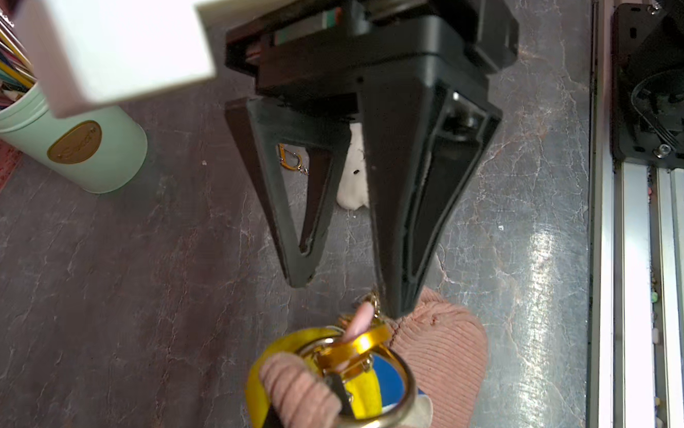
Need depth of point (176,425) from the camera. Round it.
Somewhere near 0.33 m.

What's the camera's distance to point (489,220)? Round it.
It's about 0.37 m away.

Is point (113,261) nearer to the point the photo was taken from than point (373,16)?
no

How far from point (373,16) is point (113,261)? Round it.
approx 0.41 m

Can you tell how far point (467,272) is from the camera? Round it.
Depth: 0.36 m.

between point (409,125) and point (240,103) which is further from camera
Farther: point (240,103)

